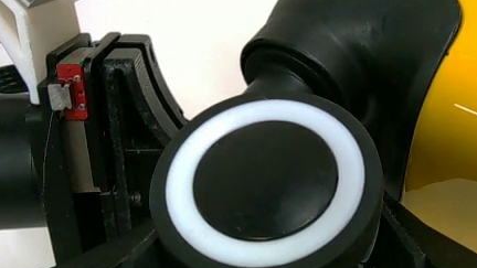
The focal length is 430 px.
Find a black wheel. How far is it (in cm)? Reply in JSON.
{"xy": [267, 188], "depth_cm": 9.7}
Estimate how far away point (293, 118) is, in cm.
10.9
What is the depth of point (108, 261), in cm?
8.2
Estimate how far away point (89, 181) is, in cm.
16.8
